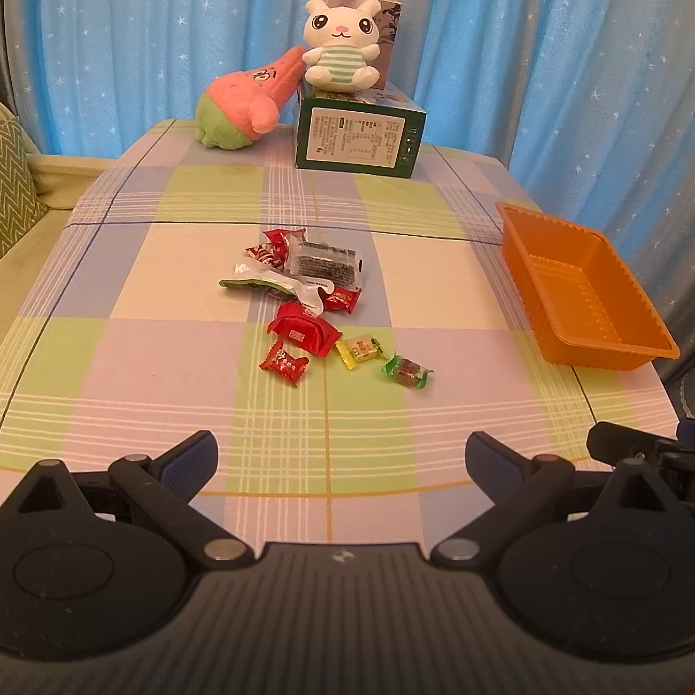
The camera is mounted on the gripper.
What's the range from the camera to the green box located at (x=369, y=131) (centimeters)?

59 cm

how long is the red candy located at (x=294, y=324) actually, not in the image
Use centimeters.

6 cm

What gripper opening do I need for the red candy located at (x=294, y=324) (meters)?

0.03 m

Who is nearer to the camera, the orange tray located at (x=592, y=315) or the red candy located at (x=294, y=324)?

The red candy

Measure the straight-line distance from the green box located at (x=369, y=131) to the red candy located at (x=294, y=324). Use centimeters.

41 cm

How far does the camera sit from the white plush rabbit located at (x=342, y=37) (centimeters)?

50 cm

